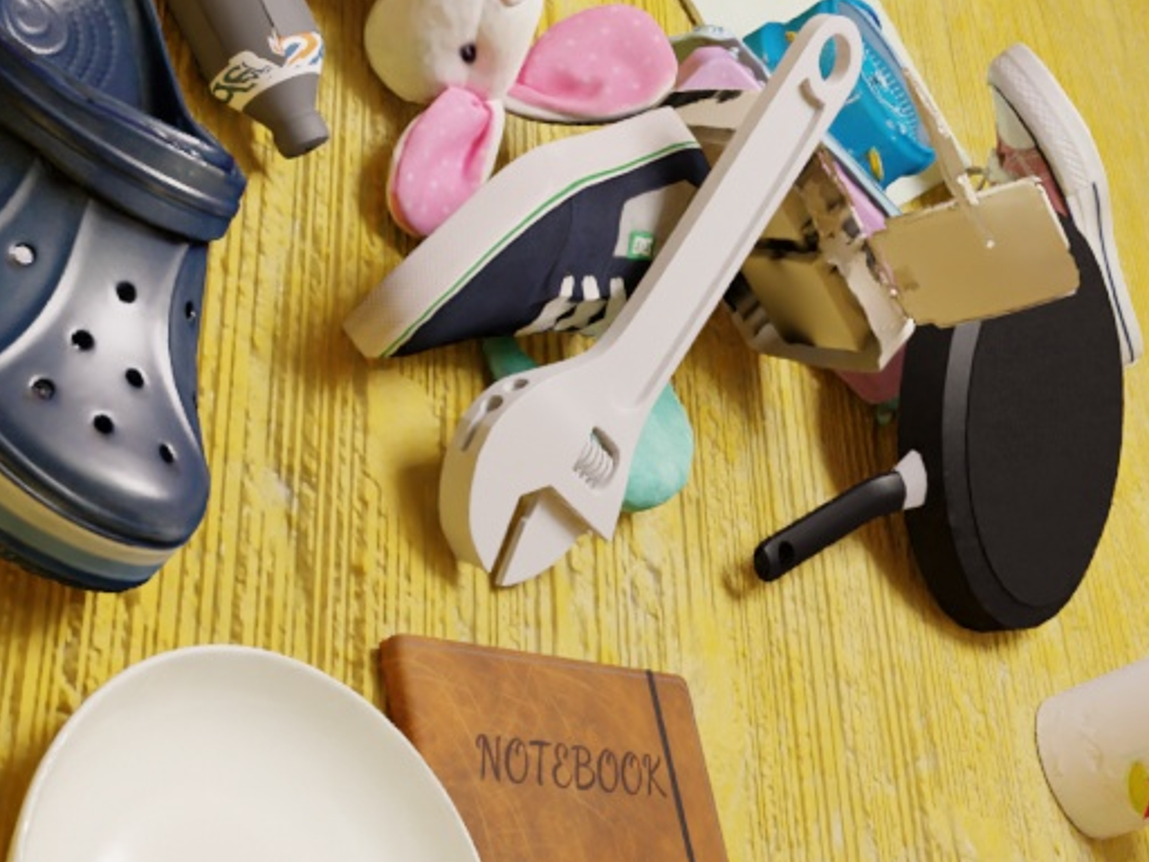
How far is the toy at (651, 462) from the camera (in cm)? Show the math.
Edges: (497, 337), (664, 504)
True span across the line of sight: about 9.8 cm
Span in the image = sqrt((664 - 497)^2 + (504 - 337)^2) = 236 px
Focal length: about 2060 px
Distance = focal length * true span / span in the image = 2060 * 9.8 / 236 = 85.5 cm
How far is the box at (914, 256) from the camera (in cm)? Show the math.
Edges: (731, 288), (1076, 288)
True span across the line of sight: about 15.4 cm
Span in the image = 1076 - 731 = 345 px
Distance = focal length * true span / span in the image = 2060 * 15.4 / 345 = 92.0 cm
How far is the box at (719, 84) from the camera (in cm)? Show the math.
Edges: (676, 36), (895, 396)
True span across the line of sight: about 21.2 cm
Span in the image = sqrt((895 - 676)^2 + (396 - 36)^2) = 421 px
Distance = focal length * true span / span in the image = 2060 * 21.2 / 421 = 103.7 cm
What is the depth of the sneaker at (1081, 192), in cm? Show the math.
Edges: (1013, 45), (1126, 366)
True span across the line of sight: about 20.8 cm
Span in the image = sqrt((1126 - 1013)^2 + (366 - 45)^2) = 340 px
Distance = focal length * true span / span in the image = 2060 * 20.8 / 340 = 126.0 cm
